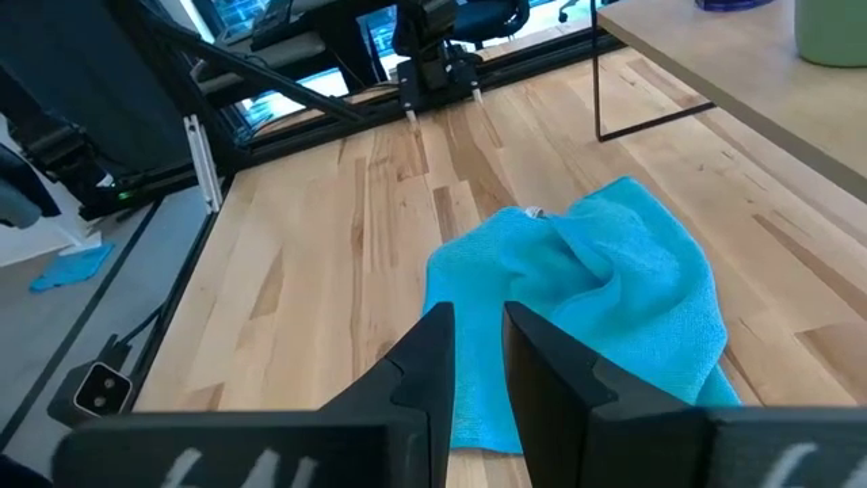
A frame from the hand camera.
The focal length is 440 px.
**Is the separation between the light blue cloth at (603, 266) and the tool tip below 300 millimetres?**
yep

